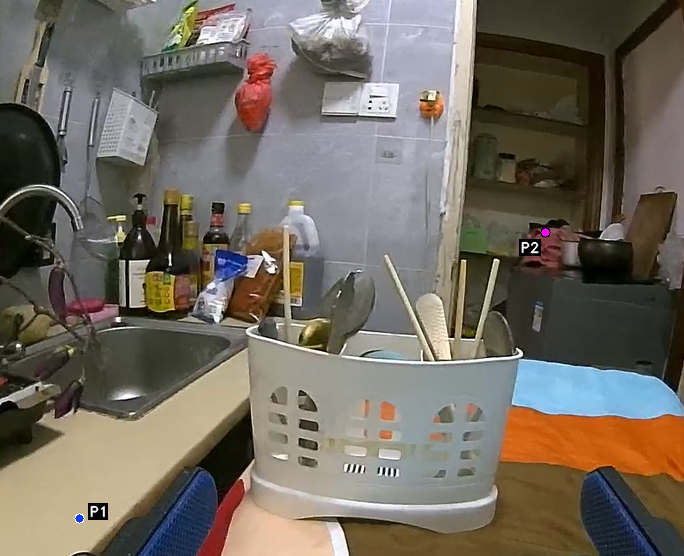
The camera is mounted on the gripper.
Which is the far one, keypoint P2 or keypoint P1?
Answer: Keypoint P2, it's more distant.
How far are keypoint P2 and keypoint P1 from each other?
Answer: About 203.4 cm, straight-line.
